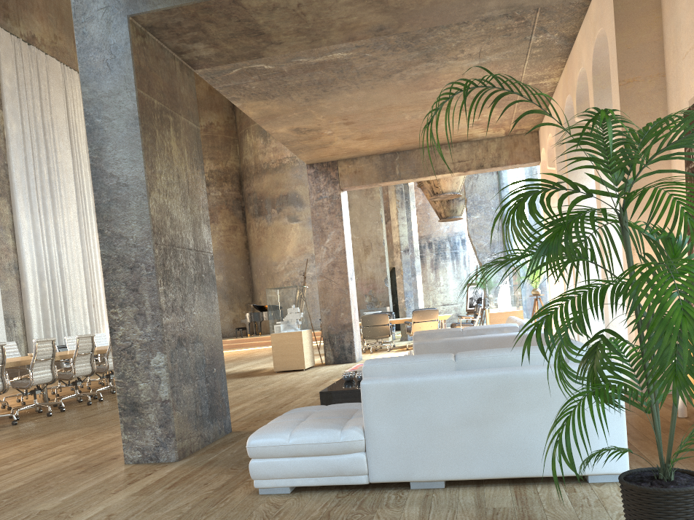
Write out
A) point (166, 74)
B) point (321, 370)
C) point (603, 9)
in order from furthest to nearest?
point (321, 370)
point (603, 9)
point (166, 74)

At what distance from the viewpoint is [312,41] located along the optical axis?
564 centimetres

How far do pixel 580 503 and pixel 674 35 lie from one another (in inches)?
168

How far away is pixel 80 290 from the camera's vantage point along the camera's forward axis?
17999 millimetres

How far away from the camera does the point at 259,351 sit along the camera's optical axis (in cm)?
1993

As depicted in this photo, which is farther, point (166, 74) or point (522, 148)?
point (522, 148)

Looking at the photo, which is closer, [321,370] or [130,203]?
[130,203]

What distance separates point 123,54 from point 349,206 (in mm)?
14720

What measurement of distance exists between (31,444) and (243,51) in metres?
4.16

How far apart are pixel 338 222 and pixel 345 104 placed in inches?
136

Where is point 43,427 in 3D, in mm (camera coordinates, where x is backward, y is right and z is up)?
(-7164, -3506, -1916)

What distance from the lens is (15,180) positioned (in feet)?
52.8

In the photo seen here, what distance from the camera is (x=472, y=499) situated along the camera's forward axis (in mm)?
3097

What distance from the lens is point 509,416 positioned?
3.29 meters

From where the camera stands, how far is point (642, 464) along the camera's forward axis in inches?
137

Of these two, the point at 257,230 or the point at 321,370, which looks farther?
the point at 257,230

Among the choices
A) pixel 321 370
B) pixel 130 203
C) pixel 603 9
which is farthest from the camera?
pixel 321 370

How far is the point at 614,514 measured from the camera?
8.90ft

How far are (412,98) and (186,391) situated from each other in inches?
231

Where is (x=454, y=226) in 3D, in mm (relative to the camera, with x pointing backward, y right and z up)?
(-25454, 4188, 1286)

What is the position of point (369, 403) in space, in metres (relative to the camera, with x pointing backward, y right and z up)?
(-3.43, 0.12, -0.78)

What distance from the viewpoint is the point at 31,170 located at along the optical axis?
16723 millimetres

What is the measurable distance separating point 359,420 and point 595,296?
1.80 metres
